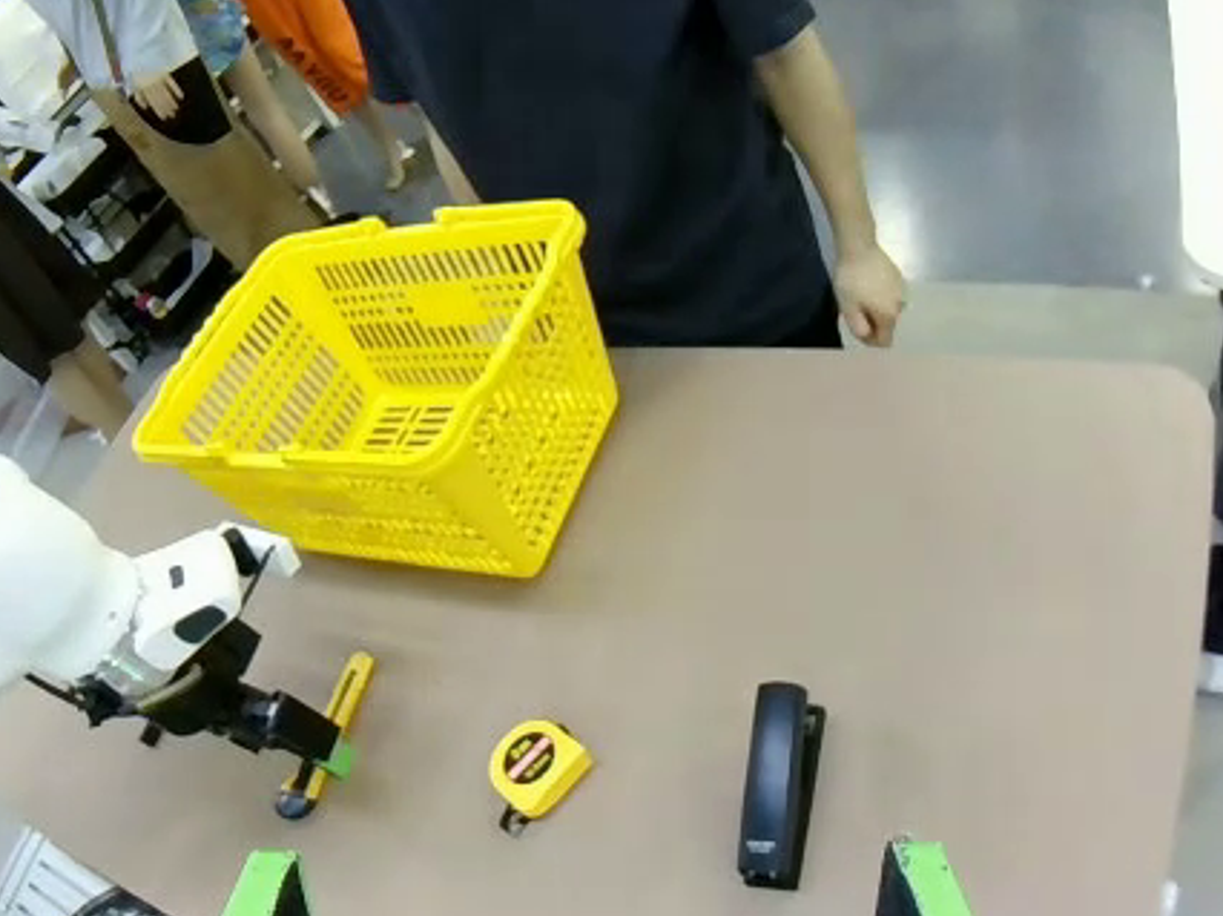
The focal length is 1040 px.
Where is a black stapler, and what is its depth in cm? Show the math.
Pixel: (776, 785)
Edges: (764, 888), (794, 684)
Span in pixels = √((794 - 764)² + (888 - 684)²) = 206 px
True span ≈ 12.0 cm
Distance from the camera = focal length · true span / span in pixels = 1040 · 12.0 / 206 = 60.6 cm
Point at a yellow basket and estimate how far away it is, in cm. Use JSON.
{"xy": [397, 394], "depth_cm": 100.2}
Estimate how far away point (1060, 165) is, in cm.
216.0
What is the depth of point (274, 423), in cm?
91.8
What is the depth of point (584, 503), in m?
0.823
